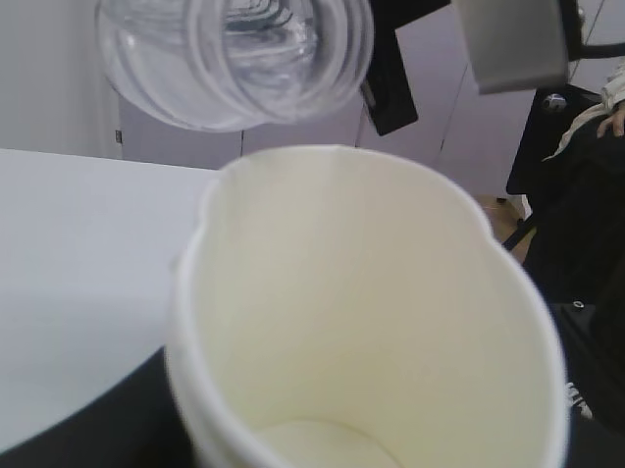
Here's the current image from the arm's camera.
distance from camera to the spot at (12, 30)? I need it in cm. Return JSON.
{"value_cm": 83.1}
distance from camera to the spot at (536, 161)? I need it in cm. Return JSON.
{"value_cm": 121.5}
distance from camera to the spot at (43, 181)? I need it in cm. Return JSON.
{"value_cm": 42.1}
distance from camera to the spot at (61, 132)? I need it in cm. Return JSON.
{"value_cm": 106.2}
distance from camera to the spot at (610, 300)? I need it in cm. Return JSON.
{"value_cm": 29.1}
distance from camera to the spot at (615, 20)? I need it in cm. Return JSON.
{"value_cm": 145.9}
